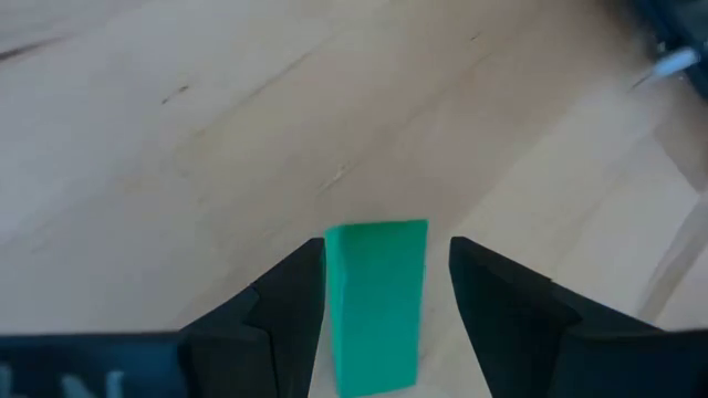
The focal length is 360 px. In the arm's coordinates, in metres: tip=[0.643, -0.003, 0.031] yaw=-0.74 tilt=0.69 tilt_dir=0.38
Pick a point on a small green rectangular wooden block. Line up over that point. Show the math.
Small green rectangular wooden block: at (376, 304)
Spot straight below the gripper: (368, 262)
Gap right in the picture ≈ 0.004 m
Gap up in the picture ≈ -0.014 m
Picture right, in the arm's axes = (cos(yaw), sin(yaw)) = (cos(-0.74), sin(-0.74)) = (0.738, -0.674)
Picture up, in the arm's axes = (-sin(yaw), cos(yaw)) = (0.674, 0.738)
Move = gap right × picture right + gap up × picture up = 0.004 × (0.738, -0.674) + (-0.014) × (0.674, 0.738) = (-0.006, -0.013) m
New position = tip + move = (0.643, -0.003) + (-0.006, -0.013) = (0.637, -0.016) m
Distance to move = √((-0.006)² + (-0.013)²) = 0.014 m
Lined up already (within 0.02 m)? 0.014 < 0.02, so yes
